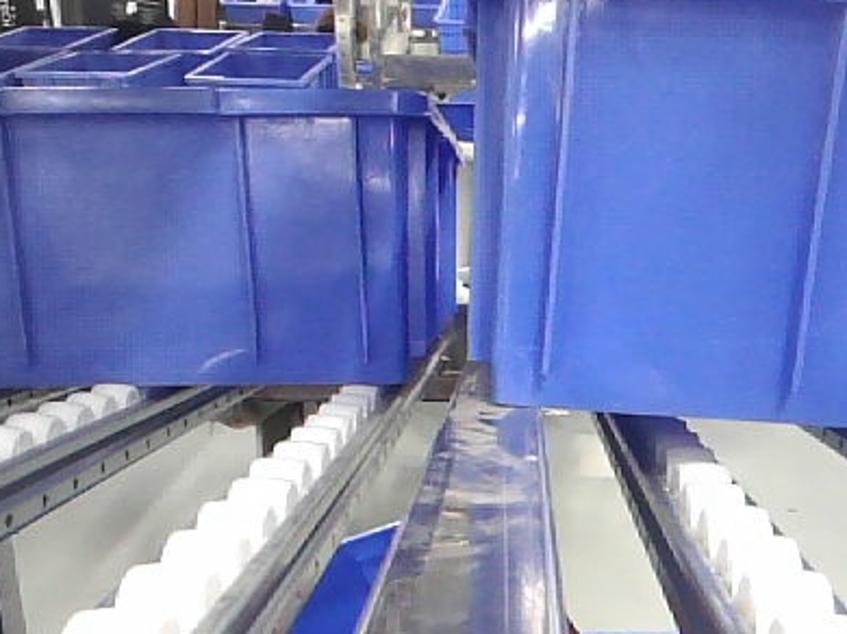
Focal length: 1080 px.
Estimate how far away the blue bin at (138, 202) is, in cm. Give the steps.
Actual size: about 16.5 cm
Opposite edges: (138, 90), (138, 381)
Size in pixels = 381 - 90 = 291 px
Distance = focal length * actual size / size in pixels = 1080 * 16.5 / 291 = 61.2 cm
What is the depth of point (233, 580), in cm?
34.7
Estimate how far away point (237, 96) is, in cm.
60.6
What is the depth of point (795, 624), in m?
0.30
